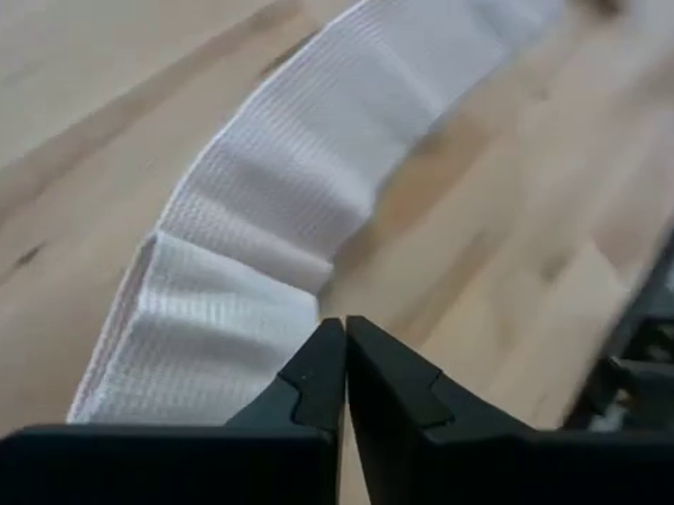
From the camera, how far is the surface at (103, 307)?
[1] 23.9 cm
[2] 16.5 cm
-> [2] 16.5 cm
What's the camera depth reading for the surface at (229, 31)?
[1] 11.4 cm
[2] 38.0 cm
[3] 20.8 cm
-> [3] 20.8 cm
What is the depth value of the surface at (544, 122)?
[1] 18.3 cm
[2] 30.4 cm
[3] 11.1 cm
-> [2] 30.4 cm
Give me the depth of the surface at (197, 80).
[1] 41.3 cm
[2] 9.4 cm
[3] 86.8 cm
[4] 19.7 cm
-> [4] 19.7 cm
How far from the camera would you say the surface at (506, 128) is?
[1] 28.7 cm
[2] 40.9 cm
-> [1] 28.7 cm
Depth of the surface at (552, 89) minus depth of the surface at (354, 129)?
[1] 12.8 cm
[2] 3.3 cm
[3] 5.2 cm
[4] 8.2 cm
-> [4] 8.2 cm
